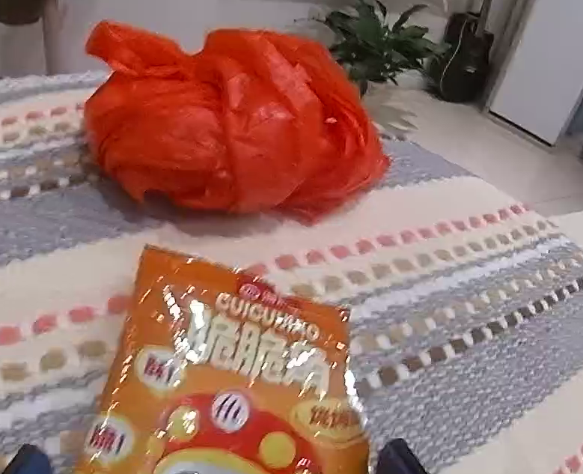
depth to the red plastic bag at pixel (231, 123): 16 centimetres
depth to the spot at (501, 67): 224 centimetres
depth to the orange snack packet at pixel (215, 452): 11 centimetres
depth to the spot at (220, 156): 16 centimetres
